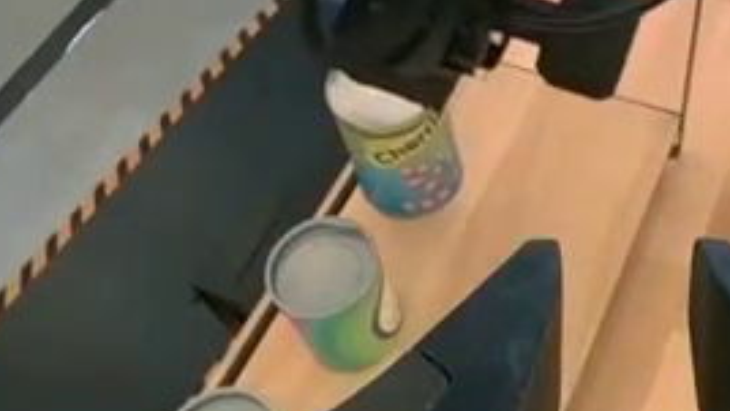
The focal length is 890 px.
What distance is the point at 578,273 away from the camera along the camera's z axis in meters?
0.57

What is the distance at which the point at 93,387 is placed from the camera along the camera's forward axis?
1.62 m

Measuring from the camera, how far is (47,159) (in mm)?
1967

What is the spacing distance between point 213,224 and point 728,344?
1692mm

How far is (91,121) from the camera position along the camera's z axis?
2.00 m

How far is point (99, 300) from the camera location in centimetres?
171.7

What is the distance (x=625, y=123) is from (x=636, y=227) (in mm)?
87

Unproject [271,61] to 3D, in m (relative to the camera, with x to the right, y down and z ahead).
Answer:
(-0.194, -0.312, 1.946)

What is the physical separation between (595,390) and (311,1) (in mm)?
341

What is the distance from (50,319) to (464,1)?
1.50 meters

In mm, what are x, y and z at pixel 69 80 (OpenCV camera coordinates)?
(-636, -282, 2080)

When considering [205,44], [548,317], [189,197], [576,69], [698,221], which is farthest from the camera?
[205,44]

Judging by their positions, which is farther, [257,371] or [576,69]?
[257,371]

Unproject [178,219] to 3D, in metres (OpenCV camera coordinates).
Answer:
(-0.341, 0.021, 1.775)

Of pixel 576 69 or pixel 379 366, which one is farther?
pixel 379 366

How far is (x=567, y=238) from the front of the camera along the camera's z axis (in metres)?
0.59

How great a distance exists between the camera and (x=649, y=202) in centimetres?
63.6

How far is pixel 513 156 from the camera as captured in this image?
633mm

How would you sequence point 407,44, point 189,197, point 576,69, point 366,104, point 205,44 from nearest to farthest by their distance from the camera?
point 407,44
point 576,69
point 366,104
point 189,197
point 205,44

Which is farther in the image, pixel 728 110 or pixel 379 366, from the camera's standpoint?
pixel 728 110

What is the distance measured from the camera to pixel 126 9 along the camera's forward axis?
7.137ft

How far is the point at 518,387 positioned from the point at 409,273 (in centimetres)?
53.6

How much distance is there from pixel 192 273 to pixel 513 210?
46.14 inches
